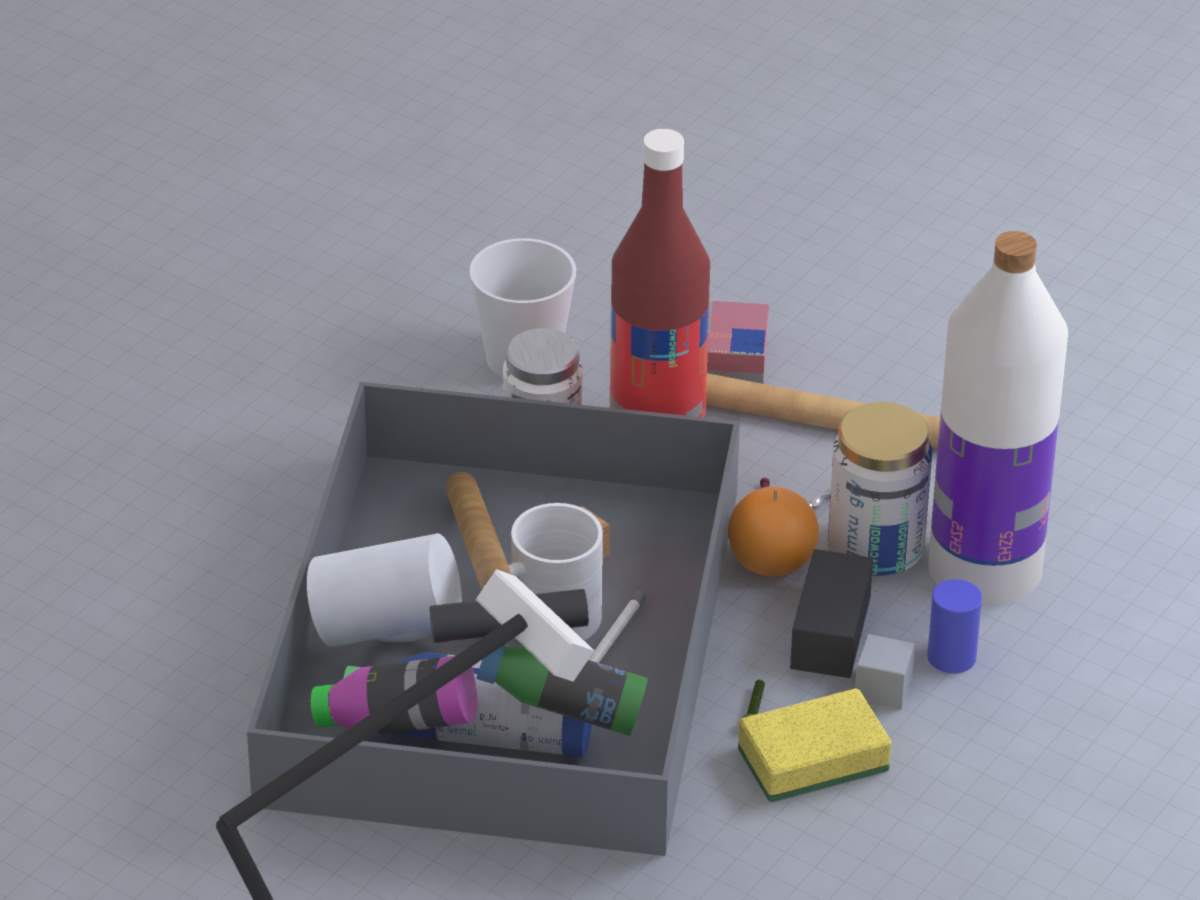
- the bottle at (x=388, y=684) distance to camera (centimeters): 280
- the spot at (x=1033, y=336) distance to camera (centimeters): 285
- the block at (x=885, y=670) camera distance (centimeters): 289
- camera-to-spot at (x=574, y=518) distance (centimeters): 296
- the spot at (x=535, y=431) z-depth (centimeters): 309
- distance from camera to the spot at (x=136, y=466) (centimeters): 312
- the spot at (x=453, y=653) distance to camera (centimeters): 295
